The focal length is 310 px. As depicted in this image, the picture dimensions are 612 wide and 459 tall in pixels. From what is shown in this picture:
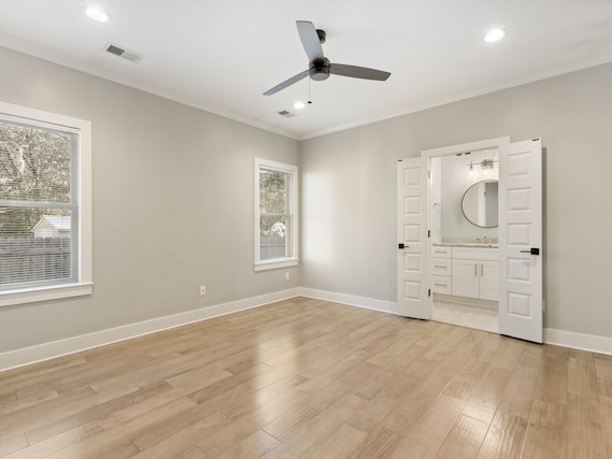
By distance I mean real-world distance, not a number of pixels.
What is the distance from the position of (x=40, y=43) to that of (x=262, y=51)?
6.73ft

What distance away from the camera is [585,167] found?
3.29m

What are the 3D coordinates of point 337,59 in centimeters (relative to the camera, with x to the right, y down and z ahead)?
(32, -174, 322)

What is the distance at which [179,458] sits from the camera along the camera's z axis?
1703 millimetres

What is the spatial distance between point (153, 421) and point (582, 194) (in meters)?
4.39

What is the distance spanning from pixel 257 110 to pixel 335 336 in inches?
130

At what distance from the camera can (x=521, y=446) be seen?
183cm

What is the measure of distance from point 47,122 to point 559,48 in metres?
4.96

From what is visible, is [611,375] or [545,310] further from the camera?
[545,310]

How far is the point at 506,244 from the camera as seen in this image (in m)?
3.64

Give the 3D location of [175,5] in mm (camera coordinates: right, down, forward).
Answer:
(-1003, -1720, 2392)

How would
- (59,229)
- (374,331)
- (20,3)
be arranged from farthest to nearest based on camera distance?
1. (374,331)
2. (59,229)
3. (20,3)

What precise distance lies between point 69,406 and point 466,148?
470 cm

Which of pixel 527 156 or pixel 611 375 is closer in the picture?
pixel 611 375

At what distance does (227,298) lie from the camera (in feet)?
15.1

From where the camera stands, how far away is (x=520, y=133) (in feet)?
12.0

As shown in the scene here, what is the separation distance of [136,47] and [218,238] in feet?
8.02

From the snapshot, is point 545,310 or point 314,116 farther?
point 314,116

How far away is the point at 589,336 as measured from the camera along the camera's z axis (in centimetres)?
325

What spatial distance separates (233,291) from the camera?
4.68 metres

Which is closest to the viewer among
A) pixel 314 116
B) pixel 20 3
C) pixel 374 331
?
pixel 20 3

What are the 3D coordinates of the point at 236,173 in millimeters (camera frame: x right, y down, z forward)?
(-1068, -850, 4741)

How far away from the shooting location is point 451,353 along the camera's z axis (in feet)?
10.5
